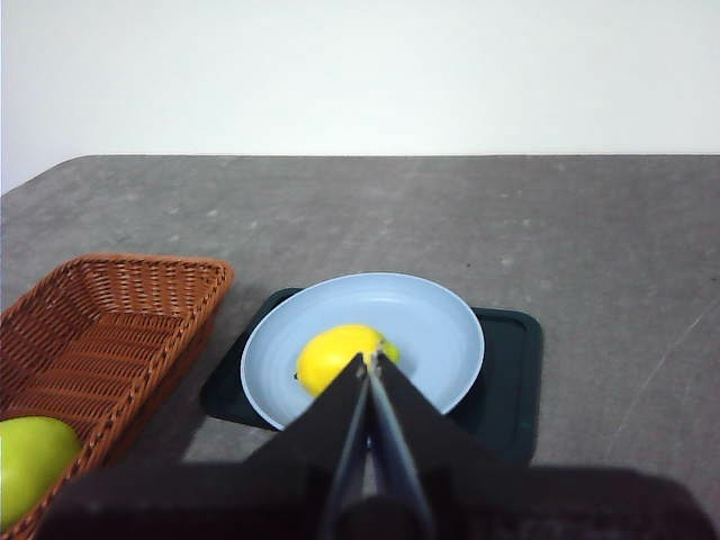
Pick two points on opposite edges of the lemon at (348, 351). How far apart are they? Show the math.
Real size ~ 6.9 cm
Edge pixels: (298, 372), (383, 337)
Size in pixels = sqrt((383 - 298)**2 + (372 - 337)**2) = 92 px
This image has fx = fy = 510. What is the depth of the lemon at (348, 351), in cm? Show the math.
Distance = focal length * real size / size in pixels = 510 * 6.9 / 92 = 38.2 cm
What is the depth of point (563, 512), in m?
0.053
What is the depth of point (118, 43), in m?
0.809
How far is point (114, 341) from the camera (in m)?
0.482
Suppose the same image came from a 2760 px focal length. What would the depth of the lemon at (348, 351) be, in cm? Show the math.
Distance = focal length * real size / size in pixels = 2760 * 6.9 / 92 = 207.0 cm
